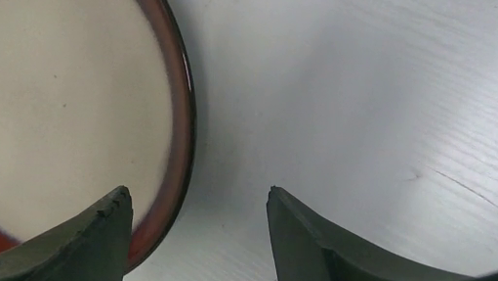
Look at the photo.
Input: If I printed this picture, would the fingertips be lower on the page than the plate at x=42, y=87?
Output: Yes.
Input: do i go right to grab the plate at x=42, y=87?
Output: No.
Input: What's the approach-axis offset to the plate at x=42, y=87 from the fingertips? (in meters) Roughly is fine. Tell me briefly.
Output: 0.07 m forward.
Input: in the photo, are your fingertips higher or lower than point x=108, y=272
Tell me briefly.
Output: In the photo, the fingertips appear higher than point x=108, y=272.
